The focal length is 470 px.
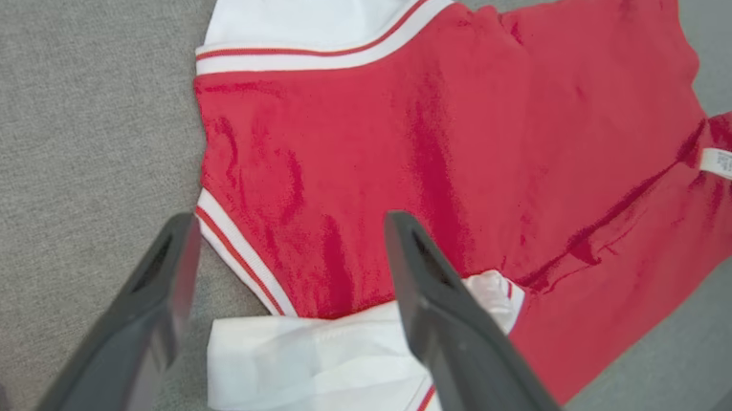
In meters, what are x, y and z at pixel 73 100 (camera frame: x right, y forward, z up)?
(-0.138, 0.203, 0.050)

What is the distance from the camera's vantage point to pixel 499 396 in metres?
0.066

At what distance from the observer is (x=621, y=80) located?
1.133ft

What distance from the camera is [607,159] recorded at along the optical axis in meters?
0.322

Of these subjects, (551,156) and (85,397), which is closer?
(85,397)

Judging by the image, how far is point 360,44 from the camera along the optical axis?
263 mm

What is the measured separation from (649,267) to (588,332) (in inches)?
2.56

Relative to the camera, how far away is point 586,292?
27.8 cm

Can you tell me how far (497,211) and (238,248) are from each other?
5.30 inches

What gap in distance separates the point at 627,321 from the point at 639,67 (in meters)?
0.181

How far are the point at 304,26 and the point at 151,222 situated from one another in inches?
5.18

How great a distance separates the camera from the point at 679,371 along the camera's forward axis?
1.103 feet

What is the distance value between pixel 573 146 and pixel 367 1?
157 mm

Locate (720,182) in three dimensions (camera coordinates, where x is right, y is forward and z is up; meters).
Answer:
(0.250, 0.361, 0.017)

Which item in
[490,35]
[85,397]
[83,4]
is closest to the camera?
[85,397]

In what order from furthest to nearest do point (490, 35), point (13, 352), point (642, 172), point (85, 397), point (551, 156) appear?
point (642, 172) → point (551, 156) → point (490, 35) → point (13, 352) → point (85, 397)

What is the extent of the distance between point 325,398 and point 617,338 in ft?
0.621

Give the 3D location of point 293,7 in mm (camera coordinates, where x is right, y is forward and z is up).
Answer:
(-40, 248, 108)

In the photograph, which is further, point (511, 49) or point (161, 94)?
point (511, 49)

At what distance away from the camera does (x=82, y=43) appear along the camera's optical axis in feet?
0.695

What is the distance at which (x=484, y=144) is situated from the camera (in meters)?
0.259

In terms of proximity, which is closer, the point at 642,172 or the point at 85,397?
the point at 85,397

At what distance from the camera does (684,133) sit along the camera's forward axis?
0.363 metres
